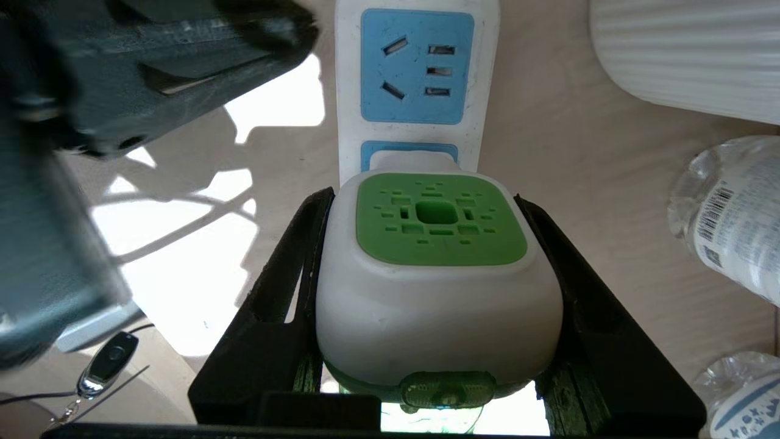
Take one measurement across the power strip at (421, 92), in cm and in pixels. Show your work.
True span ≈ 5.4 cm
Edge pixels: (336, 92), (489, 92)
Span in pixels = 489 - 336 = 153 px
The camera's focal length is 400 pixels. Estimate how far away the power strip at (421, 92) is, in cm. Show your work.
Distance = focal length * true span / span in pixels = 400 * 5.4 / 153 = 14.1 cm
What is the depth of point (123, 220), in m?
0.197
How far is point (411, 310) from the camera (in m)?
0.071
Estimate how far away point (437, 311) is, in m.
0.071
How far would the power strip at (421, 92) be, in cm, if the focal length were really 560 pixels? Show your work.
Distance = focal length * true span / span in pixels = 560 * 5.4 / 153 = 19.8 cm
